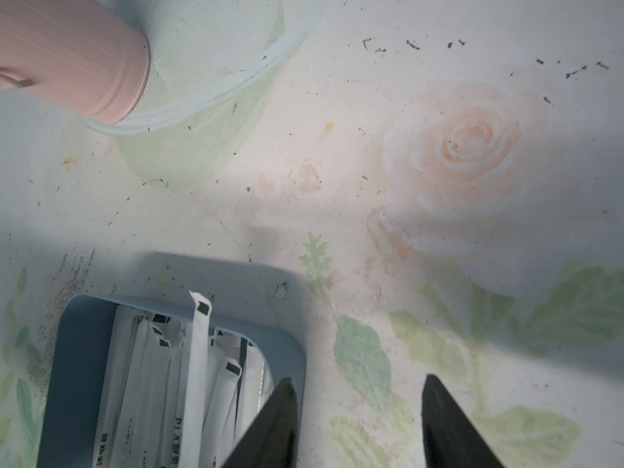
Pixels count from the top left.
Give the lateral move that would center the gripper on the pink cup. In cm, please.
Answer: The horizontal offset in the image from the tool tip to the pink cup is 22.3 centimeters left.
How much reach is still needed along the approach axis to get level with the pink cup in cm?
Answer: In the pointing direction, the distance still to close between the jaws and the pink cup is 16.6 centimeters.
How much higher or lower than the tool line is the pink cup, as seen by the wrist camera in cm?
Answer: In the eye-in-hand camera, the up/down gap between the gripper's aim and the pink cup is 11.3 centimeters up.
